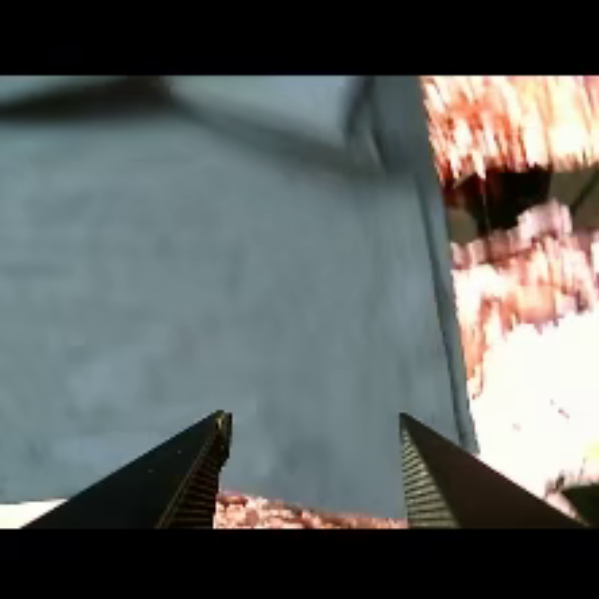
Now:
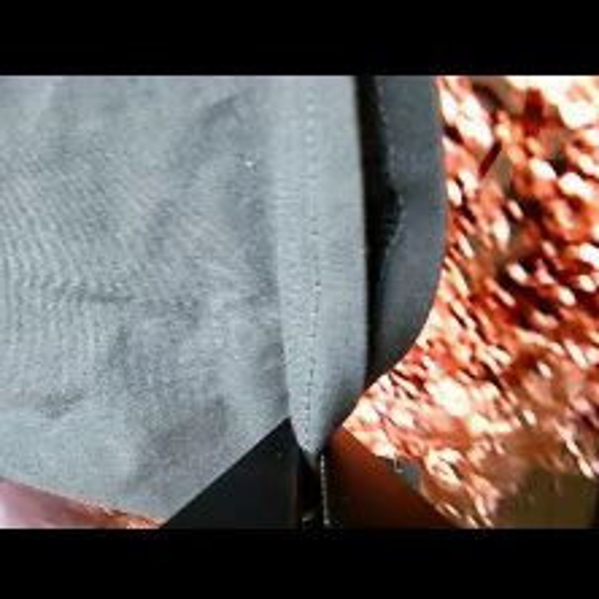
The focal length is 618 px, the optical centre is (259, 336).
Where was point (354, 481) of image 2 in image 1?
on the gripper
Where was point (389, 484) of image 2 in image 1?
on the gripper
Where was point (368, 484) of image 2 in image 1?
on the gripper
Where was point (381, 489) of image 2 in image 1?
on the gripper
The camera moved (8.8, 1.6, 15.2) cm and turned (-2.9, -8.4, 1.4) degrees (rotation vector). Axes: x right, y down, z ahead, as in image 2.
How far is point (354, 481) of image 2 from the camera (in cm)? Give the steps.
In image 1: it moves with the camera, so can't triangulate
Estimated depth ≈ 12.0 cm
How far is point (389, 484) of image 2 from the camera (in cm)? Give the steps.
In image 1: it moves with the camera, so can't triangulate
Estimated depth ≈ 11.9 cm
